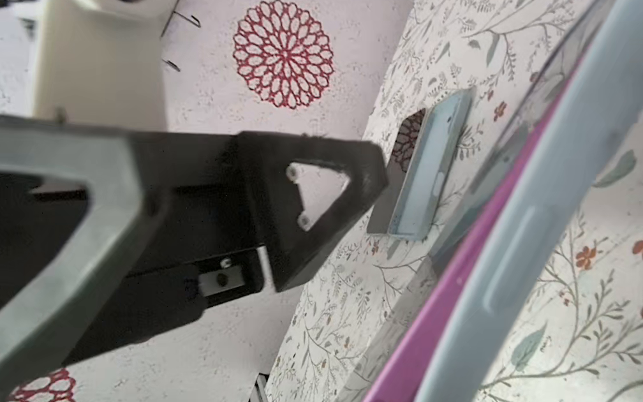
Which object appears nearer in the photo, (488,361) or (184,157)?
(488,361)

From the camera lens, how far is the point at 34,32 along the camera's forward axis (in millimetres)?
172

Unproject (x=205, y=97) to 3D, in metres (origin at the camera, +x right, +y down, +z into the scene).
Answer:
(-0.179, -0.153, 0.750)

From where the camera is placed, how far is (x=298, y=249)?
7.12 inches

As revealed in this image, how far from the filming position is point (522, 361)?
22.3cm

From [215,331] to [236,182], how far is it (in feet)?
2.011

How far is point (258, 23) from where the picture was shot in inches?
30.36

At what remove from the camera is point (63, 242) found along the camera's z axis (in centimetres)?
12.3

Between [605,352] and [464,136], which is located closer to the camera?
[605,352]

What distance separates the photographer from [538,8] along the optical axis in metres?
0.361

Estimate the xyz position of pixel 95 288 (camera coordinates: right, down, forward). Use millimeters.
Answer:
(-50, 19, 106)

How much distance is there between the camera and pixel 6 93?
2.244 ft

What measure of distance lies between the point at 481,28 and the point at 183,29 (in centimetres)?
48.4

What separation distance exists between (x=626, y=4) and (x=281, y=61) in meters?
0.754

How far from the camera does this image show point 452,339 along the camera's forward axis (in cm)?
6.9

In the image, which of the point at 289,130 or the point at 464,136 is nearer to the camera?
the point at 464,136

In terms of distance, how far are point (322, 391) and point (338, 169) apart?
370 mm

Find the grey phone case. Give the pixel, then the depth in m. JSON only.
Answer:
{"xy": [552, 229], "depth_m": 0.065}
